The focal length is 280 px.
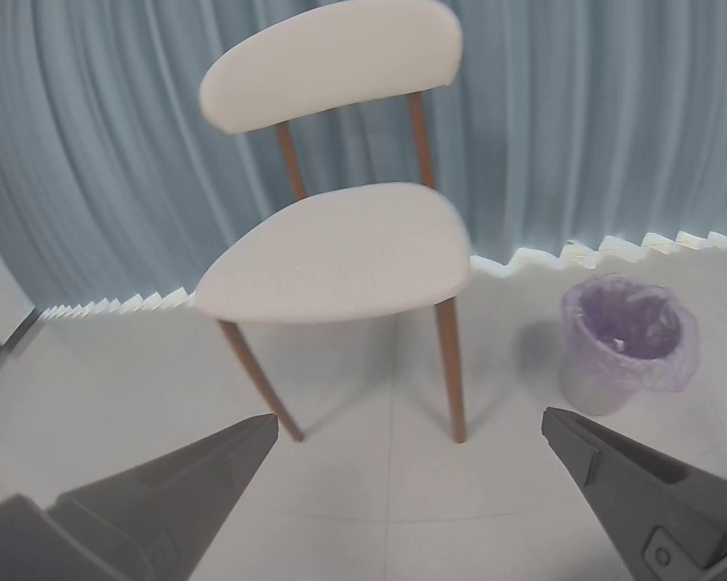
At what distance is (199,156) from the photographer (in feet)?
2.668

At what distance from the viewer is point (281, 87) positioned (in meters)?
0.454

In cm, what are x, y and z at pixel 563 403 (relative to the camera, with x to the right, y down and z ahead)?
(44.6, 26.6, 52.9)

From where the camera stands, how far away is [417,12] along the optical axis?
32.6cm

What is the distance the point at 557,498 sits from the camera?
1.269 ft

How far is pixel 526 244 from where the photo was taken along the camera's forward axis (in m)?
0.949

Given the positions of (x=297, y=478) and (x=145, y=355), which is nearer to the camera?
(x=297, y=478)

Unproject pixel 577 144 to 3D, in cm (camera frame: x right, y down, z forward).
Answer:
(59.6, -41.7, 60.8)

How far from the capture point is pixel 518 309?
769 millimetres

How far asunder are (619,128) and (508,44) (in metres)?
0.422

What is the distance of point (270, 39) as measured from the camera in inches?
15.72

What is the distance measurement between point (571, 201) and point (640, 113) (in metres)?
0.406

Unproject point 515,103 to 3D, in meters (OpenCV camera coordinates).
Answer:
(0.385, -0.493, 0.589)

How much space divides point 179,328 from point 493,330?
119.1cm

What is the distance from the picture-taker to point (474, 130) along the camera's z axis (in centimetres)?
72.2

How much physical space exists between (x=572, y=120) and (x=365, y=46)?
0.607 meters

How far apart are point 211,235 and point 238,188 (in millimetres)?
259

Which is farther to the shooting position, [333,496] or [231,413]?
[231,413]

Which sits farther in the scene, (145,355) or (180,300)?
(180,300)

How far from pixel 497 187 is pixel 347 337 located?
0.644 m

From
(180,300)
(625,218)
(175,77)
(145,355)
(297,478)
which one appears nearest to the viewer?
(297,478)

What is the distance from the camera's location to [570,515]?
35.3cm

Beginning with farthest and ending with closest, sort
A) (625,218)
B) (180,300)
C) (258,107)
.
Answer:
(180,300)
(625,218)
(258,107)
